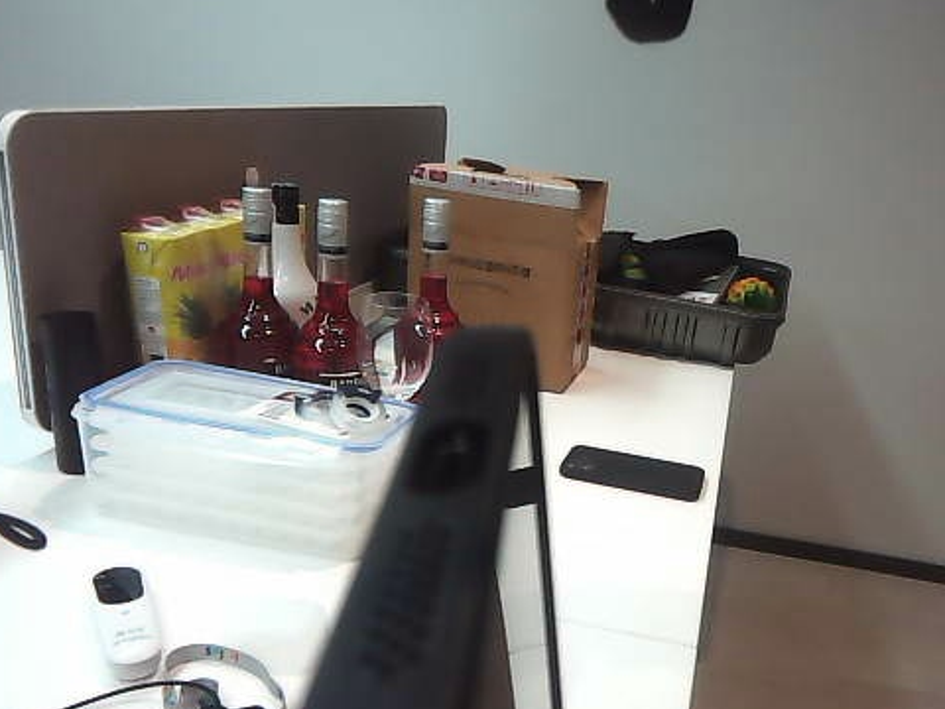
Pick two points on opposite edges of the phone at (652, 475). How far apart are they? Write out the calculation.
True span ≈ 16.7 cm
Edge pixels: (563, 459), (702, 485)
Apparent span = √((702 − 563)² + (485 − 459)²) = 141 px
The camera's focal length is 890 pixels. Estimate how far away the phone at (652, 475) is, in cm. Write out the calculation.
Distance from the camera = focal length × true span ÷ apparent span = 890 × 16.7 ÷ 141 = 105.4 cm
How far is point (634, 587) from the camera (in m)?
0.826
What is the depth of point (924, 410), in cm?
223.8
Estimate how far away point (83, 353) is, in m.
0.898
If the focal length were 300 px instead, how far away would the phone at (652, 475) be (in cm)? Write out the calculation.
Distance from the camera = focal length × true span ÷ apparent span = 300 × 16.7 ÷ 141 = 35.5 cm
